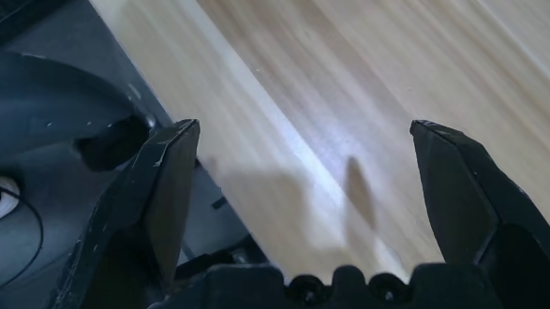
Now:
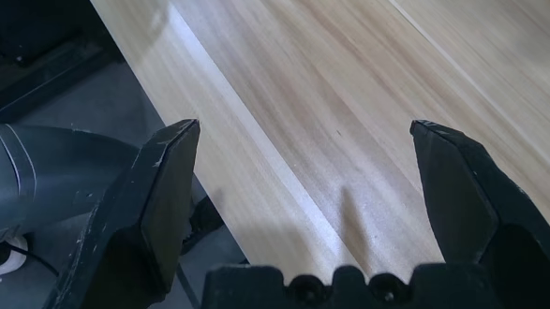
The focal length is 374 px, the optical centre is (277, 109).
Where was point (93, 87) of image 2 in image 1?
[56, 24]
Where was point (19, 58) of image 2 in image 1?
out of view
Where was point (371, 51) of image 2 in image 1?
out of view
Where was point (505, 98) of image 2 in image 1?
out of view
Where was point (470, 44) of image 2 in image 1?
out of view
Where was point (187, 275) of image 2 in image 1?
hidden
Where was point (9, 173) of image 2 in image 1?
out of view
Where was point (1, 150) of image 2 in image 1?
out of view
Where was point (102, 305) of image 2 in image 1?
on the gripper
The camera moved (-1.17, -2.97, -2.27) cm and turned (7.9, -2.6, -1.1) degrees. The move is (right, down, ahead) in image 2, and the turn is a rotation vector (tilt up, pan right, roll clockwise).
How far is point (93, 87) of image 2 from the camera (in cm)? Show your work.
Same point in image 1: (56, 24)
Lens distortion: small
Without the rotation = (56, 24) rotated by (-7.9, 2.6, 1.1) degrees = (84, 74)
Parallax in y = 74 − 87 = -13 px
Pixels from centre = 74 − 109 = -35 px
Depth = (focal length × move down − pixels from centre × move ahead) / parallax = (374 × (-2.97) − (-35) × (-2.27)) / (-13) = (-1110.78 − 79.45) / (-13) = -1190.23 / (-13) = 91.6 cm
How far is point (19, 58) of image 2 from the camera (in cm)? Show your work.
Same point in image 1: out of view, so can't triangulate
Estimated depth ≈ 92.3 cm
